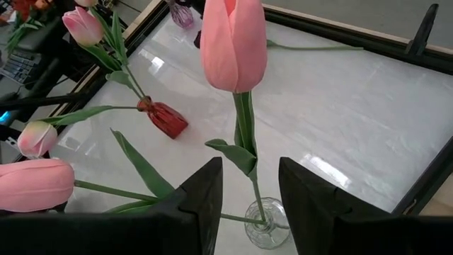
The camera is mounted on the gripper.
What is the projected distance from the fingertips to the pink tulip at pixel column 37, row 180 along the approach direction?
around 24 millimeters
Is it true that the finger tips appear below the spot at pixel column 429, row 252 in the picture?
no
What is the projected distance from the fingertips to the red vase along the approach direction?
around 382 millimeters
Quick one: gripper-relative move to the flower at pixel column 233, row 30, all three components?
9 millimeters left / 60 millimeters up / 3 millimeters forward
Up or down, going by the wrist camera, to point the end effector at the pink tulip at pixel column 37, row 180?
down
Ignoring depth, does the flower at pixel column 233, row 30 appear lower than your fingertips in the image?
no
